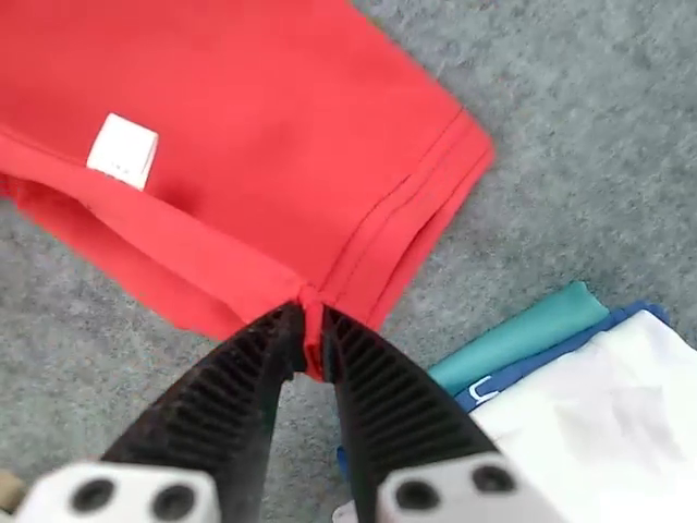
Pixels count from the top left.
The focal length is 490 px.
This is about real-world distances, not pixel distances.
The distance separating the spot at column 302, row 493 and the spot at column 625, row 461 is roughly 0.162m.
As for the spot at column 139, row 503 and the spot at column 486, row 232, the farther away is the spot at column 486, row 232.
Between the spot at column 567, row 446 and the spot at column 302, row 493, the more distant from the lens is the spot at column 302, row 493.
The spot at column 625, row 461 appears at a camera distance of 0.221m.
